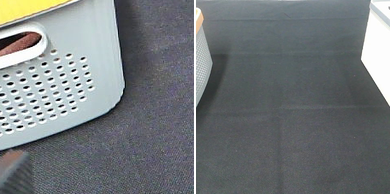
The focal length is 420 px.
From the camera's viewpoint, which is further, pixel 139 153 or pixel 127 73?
pixel 127 73

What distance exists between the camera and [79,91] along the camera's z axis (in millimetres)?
389

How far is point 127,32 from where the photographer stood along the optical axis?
50.7 centimetres

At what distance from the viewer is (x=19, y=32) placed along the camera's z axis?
30.5 centimetres

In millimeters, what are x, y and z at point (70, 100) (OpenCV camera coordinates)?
(-24, 3, 395)

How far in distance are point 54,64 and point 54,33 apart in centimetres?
3.5

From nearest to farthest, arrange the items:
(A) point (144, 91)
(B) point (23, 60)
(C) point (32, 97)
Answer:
(B) point (23, 60)
(C) point (32, 97)
(A) point (144, 91)

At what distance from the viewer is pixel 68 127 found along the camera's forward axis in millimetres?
430

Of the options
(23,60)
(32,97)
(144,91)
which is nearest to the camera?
(23,60)

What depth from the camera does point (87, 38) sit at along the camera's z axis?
34.2 cm

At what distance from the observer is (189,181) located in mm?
379

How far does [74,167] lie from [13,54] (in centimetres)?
13.6

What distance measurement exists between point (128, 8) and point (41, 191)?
0.836ft

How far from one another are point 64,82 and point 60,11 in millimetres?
82

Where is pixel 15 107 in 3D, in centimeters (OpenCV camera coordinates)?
(-7.0, 0.8, 37.8)

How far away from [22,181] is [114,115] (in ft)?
1.066

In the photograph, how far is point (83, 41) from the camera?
0.343 meters

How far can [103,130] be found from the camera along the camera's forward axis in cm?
42.9

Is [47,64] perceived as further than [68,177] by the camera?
No

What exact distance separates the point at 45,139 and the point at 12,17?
17.5 cm

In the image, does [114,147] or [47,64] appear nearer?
[47,64]

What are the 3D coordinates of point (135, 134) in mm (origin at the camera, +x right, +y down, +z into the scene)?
(38, 37, 419)

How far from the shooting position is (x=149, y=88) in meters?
0.450
